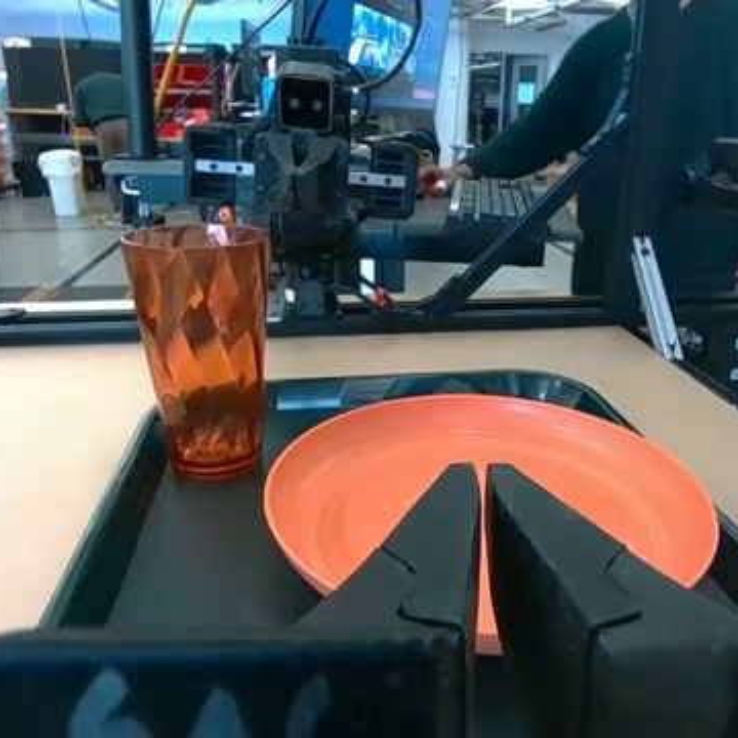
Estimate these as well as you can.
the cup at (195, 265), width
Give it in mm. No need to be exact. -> 70 mm
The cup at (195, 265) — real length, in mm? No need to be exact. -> 164 mm
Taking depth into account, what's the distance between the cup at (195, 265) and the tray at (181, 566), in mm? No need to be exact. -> 168 mm
